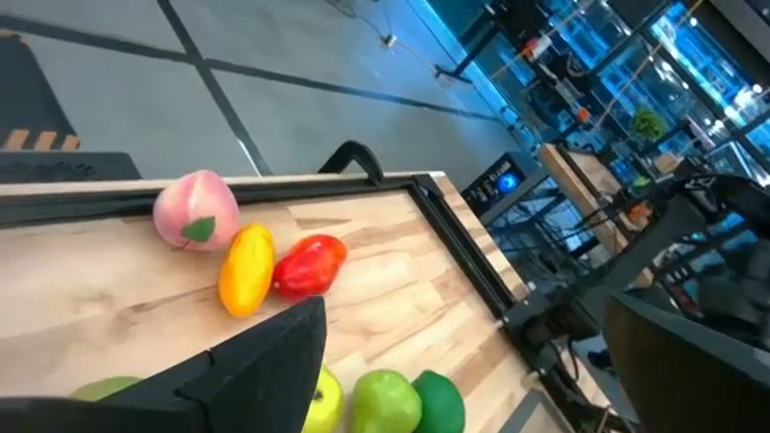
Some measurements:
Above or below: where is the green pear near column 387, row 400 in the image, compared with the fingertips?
In the image, the green pear near column 387, row 400 is below the fingertips.
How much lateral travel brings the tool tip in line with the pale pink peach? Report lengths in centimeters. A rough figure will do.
23 cm left, more or less.
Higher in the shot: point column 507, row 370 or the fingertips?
In the shot, the fingertips appear higher than point column 507, row 370.
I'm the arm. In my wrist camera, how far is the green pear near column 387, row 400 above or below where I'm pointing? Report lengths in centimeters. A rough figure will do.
You need 24 cm down.
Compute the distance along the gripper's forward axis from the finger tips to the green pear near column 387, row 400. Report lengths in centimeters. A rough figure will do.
Looks like 25 cm.
